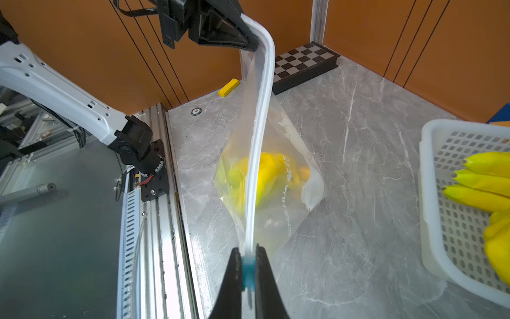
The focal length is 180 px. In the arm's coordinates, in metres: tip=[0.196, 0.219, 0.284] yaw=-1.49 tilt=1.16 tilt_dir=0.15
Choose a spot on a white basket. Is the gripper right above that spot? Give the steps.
White basket: pixel (454, 224)
Going straight down, the gripper lands at: (250, 257)
Error right in the picture ≈ 0.322 m
Error up in the picture ≈ 0.094 m
Picture right, in the arm's axes = (cos(yaw), sin(yaw)) = (cos(-1.49), sin(-1.49)) = (0.081, -0.997)
Picture up, in the arm's axes = (-sin(yaw), cos(yaw)) = (0.997, 0.081)
Move = error right * picture right + error up * picture up = 0.322 * (0.081, -0.997) + 0.094 * (0.997, 0.081) = (0.120, -0.313) m
Goal = tip + move = (0.196, 0.219) + (0.120, -0.313) = (0.316, -0.094) m
Length of the move = sqrt(0.120^2 + (-0.313)^2) = 0.335 m
Lined up (within 0.02 m)? 0.335 >= 0.02, so no
